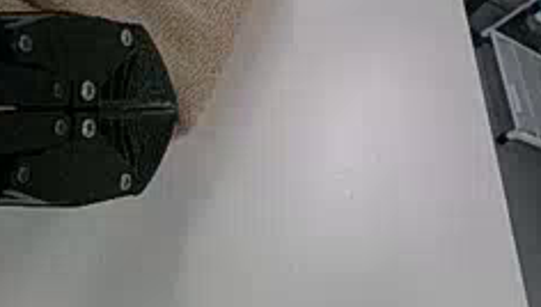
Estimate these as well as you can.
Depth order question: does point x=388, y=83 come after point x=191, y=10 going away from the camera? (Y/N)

Y.

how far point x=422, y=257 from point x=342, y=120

That's roughly 0.093 m.

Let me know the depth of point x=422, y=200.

Maybe 0.303 m.

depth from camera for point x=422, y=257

It's roughly 0.282 m from the lens.

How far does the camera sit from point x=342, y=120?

That's 0.302 m.

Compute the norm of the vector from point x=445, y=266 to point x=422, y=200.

0.041 m

